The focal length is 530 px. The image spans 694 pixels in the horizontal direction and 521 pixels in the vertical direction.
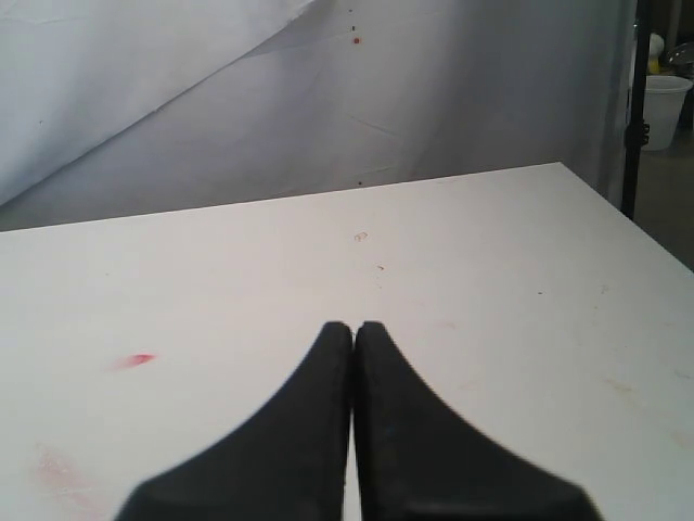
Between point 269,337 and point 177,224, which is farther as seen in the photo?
point 177,224

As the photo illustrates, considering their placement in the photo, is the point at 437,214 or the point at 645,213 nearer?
the point at 437,214

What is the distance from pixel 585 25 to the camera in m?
0.889

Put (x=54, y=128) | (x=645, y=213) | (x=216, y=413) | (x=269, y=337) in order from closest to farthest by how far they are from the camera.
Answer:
(x=216, y=413) < (x=269, y=337) < (x=54, y=128) < (x=645, y=213)

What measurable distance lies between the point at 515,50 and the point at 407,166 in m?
0.263

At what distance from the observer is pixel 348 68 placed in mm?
897

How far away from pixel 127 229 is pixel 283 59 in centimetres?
39.9

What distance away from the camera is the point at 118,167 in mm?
948

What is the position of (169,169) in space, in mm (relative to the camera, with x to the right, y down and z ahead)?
(-314, -124, 957)

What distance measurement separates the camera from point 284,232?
611 millimetres

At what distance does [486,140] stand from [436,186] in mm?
339

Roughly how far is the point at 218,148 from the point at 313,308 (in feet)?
1.815

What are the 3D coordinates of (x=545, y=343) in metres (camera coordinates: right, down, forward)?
(0.153, 0.079, 0.410)

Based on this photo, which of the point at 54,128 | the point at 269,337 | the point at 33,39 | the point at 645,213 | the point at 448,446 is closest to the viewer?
the point at 448,446

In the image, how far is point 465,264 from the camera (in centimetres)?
51.6

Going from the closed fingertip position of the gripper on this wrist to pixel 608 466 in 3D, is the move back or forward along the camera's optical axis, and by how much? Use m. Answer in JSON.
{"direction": "forward", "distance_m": 0.196}

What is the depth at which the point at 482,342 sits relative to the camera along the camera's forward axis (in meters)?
0.418

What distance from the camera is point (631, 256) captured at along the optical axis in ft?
1.633

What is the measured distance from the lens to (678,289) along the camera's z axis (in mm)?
450

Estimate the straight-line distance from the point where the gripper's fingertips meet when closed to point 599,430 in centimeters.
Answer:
28.2

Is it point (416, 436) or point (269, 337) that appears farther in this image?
point (269, 337)

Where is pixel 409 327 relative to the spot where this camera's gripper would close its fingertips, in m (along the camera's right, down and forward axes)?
(0.051, 0.039, 0.323)

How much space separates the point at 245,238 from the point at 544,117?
0.623 m

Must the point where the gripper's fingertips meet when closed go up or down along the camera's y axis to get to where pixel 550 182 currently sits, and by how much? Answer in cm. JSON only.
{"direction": "up", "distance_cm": 10.2}

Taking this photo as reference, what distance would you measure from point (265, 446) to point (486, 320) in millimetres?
395

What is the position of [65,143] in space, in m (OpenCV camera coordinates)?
(-0.476, -0.162, 0.917)

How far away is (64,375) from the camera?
0.435 m
